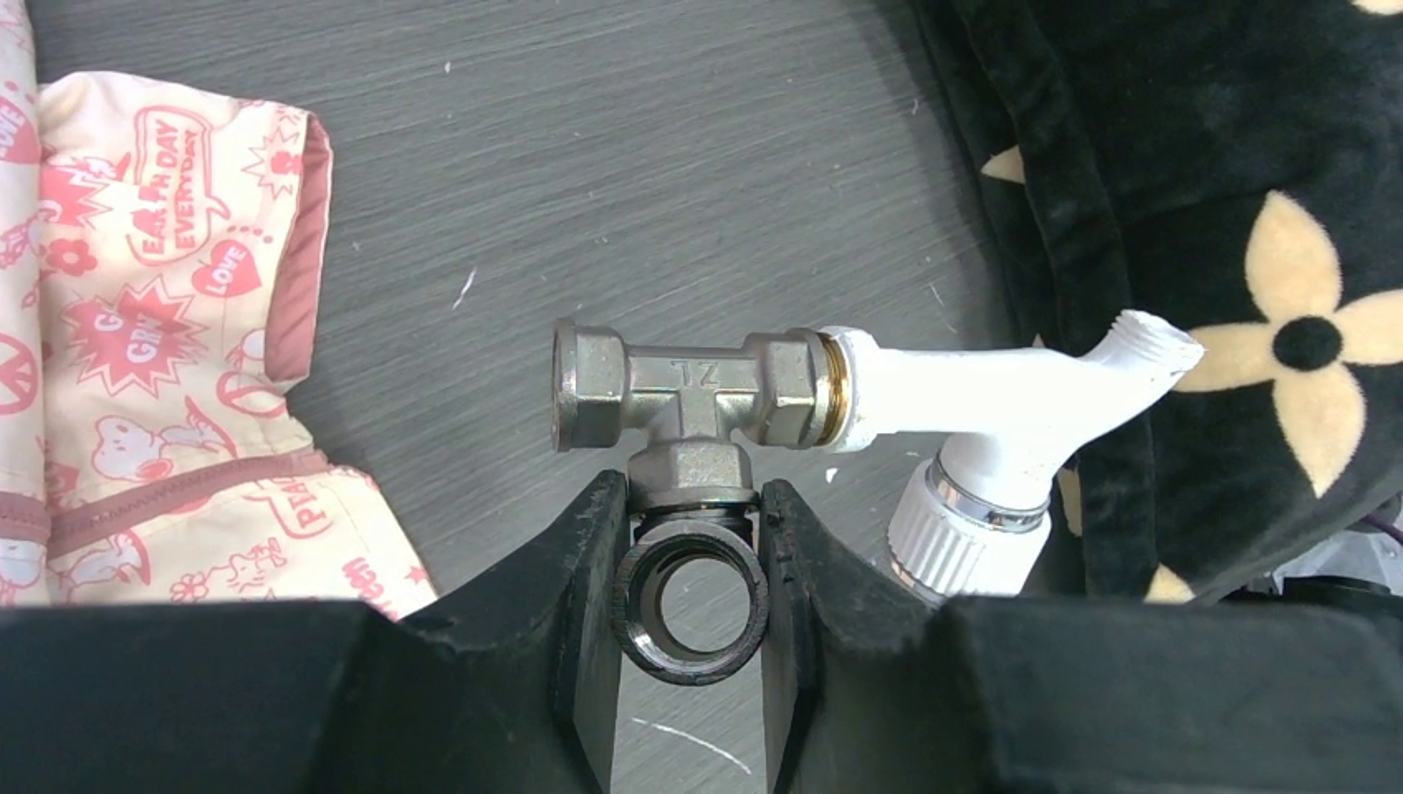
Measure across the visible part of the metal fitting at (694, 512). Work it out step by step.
True size ≈ 6.1 cm
Edges: (687, 684), (701, 348)
Size in pixels = sqrt((701 - 687)^2 + (684 - 348)^2) = 336 px
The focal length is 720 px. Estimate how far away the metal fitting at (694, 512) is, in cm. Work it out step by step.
Distance from the camera = focal length * true size / size in pixels = 720 * 6.1 / 336 = 13.1 cm
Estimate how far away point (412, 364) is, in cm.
36.0
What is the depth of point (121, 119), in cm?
30.5
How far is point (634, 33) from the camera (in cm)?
42.9
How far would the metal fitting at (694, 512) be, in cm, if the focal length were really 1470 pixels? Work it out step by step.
Distance from the camera = focal length * true size / size in pixels = 1470 * 6.1 / 336 = 26.7 cm
